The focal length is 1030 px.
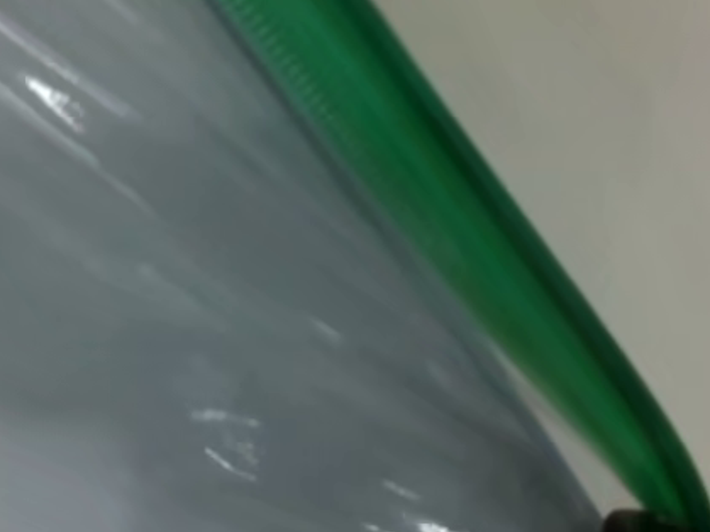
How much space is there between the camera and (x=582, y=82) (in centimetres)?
17.1

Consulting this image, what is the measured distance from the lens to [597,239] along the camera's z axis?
17.2 centimetres

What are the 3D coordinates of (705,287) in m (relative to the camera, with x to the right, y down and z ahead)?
(0.060, 0.004, 0.182)

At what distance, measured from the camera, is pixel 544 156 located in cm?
16.8

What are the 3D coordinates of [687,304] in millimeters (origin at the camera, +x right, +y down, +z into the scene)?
(56, 7, 180)

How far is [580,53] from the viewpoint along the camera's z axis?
171 millimetres

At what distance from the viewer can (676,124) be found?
179mm

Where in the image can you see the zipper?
(432, 187)

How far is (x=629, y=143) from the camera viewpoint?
0.175m

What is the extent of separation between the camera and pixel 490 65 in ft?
0.538

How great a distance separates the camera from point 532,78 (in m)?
0.167
